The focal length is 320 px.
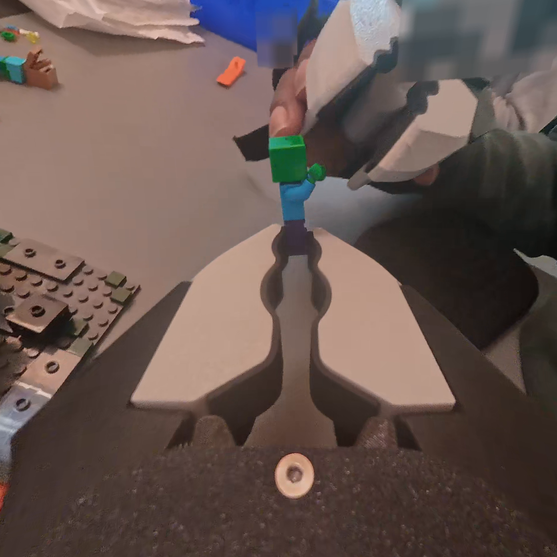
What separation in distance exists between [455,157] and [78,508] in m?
0.306

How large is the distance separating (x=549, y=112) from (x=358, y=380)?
96.5 centimetres

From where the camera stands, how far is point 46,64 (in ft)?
0.889

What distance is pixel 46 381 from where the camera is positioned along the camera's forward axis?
0.499 feet

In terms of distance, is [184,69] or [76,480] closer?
[76,480]

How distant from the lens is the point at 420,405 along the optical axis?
0.209 ft

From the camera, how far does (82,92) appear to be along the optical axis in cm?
28.9

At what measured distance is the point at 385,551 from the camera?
0.144ft

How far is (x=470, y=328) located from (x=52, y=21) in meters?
0.480

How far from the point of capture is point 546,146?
27.4 centimetres

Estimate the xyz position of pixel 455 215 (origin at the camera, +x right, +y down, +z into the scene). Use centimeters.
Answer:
(18.1, -6.5, 31.0)

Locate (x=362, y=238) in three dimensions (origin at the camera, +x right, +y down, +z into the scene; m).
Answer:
(0.071, -0.034, 0.259)

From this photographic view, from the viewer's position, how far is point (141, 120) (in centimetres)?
28.8

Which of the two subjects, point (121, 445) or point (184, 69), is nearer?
point (121, 445)

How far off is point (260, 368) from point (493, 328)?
0.231 meters

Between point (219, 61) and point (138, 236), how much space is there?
32.1cm

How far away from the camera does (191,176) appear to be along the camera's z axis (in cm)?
26.4

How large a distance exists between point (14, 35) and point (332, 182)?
32.9 cm

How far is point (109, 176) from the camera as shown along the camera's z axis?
0.240 metres

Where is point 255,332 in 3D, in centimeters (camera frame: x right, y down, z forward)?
(-0.5, 1.3, 8.0)
